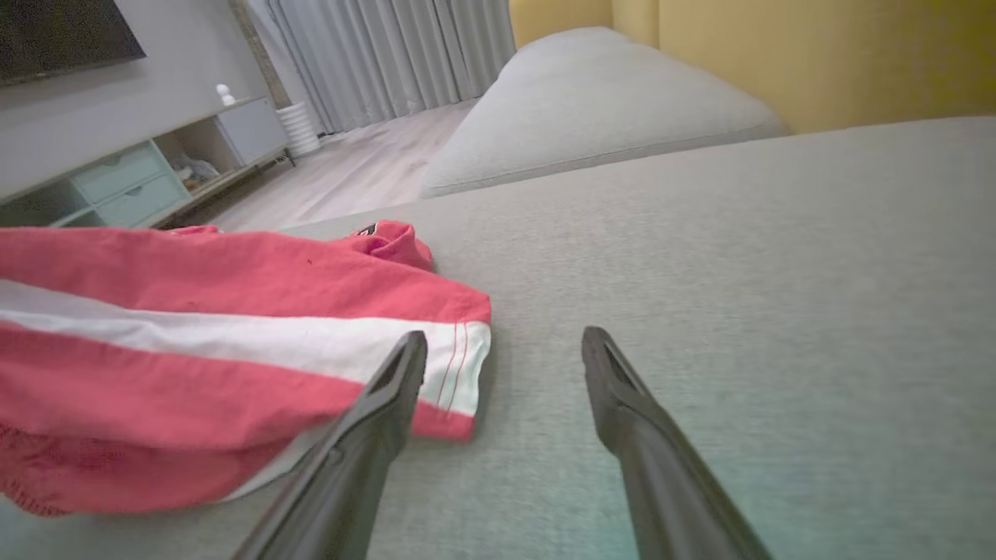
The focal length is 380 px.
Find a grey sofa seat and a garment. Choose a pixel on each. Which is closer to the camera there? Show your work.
Grey sofa seat: at (593, 102), depth: about 64.6 cm
Garment: at (195, 343), depth: about 17.6 cm
Depths: 17.6 < 64.6
Closer: garment
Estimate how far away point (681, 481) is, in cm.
6.4
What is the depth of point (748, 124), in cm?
50.6
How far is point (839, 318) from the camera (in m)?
0.16
